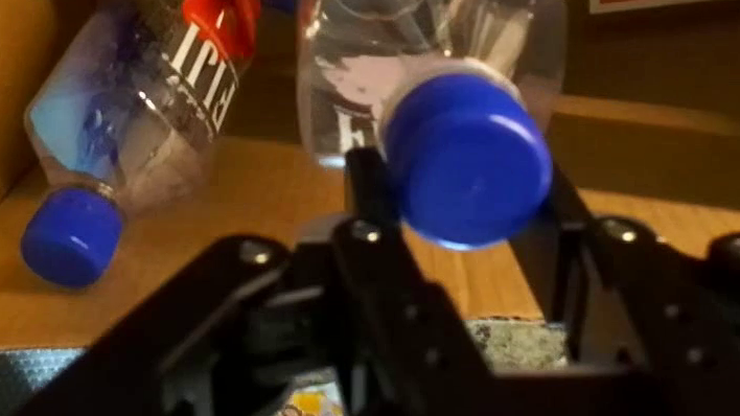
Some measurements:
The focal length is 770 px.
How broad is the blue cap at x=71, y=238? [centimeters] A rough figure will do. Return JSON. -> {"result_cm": 3}
